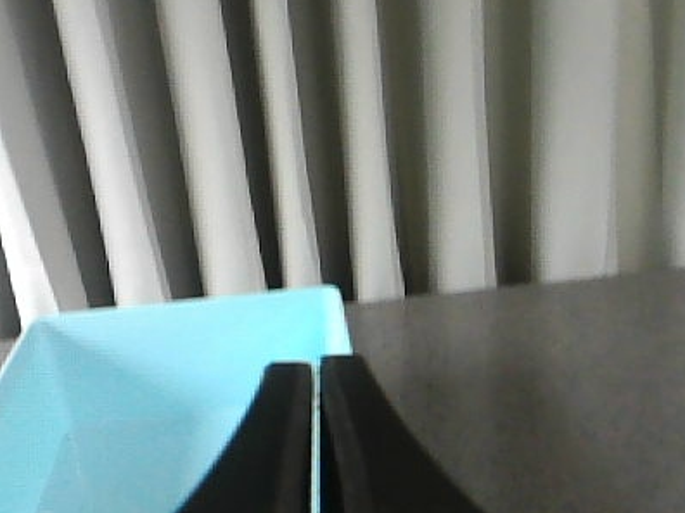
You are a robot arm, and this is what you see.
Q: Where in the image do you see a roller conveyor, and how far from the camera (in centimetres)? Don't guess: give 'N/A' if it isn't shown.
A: N/A
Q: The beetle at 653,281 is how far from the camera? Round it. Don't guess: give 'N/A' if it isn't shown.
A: N/A
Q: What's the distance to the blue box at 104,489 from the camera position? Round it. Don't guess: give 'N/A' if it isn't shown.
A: 60 cm.
